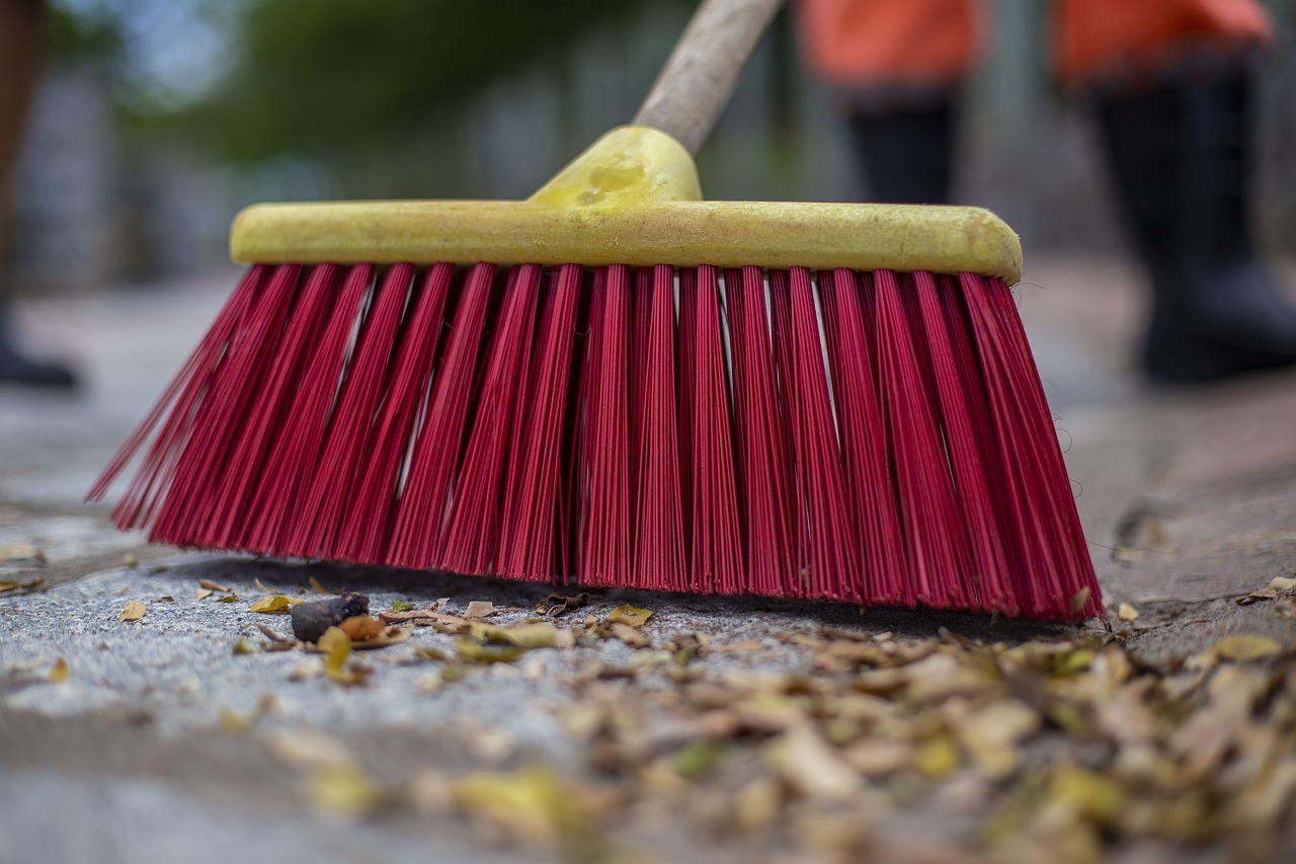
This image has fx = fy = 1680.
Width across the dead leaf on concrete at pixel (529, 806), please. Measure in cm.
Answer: 2.1
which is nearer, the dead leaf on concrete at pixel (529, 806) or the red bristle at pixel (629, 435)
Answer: dead leaf on concrete
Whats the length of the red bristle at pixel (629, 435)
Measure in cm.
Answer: 34.1
